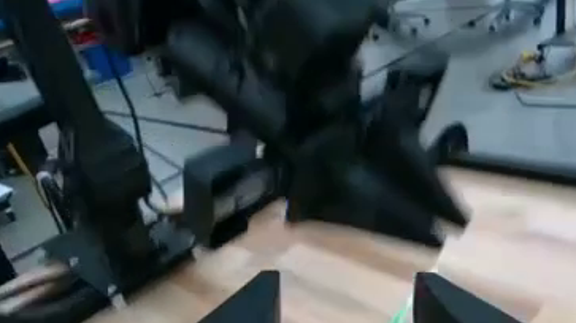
between pixel (x=418, y=73) and pixel (x=119, y=288) which is further from camera Checking pixel (x=418, y=73) against pixel (x=119, y=288), the farther from the camera turns out to be pixel (x=119, y=288).
what's the real distance pixel (x=246, y=83) to pixel (x=418, y=73)
(in cm) The distance of pixel (x=246, y=83) from pixel (x=418, y=73) is about 9.9 cm.
For the log: distance between pixel (x=240, y=179) and pixel (x=275, y=168)? (in cm) The real-world distance between pixel (x=240, y=179) and pixel (x=275, y=168) is approximately 2.4 cm.
Which lies at a shorter distance from the camera: pixel (x=240, y=179) or pixel (x=124, y=285)? Of pixel (x=124, y=285) and pixel (x=240, y=179), the one nearer the lens is pixel (x=240, y=179).
how much farther is pixel (x=119, y=249) compared to pixel (x=275, y=168)
(in cm) The range offset of pixel (x=119, y=249) beyond pixel (x=275, y=168) is 31.2 cm.
Tell me the distance between the camera and pixel (x=246, y=83). (in cm) Pixel (x=246, y=83) has a depth from the camera of 28.5 cm.
How far are pixel (x=119, y=249) and pixel (x=119, y=288) from each other? (in cm) Straight-line distance, pixel (x=119, y=249) to pixel (x=119, y=288): 4.4 cm.
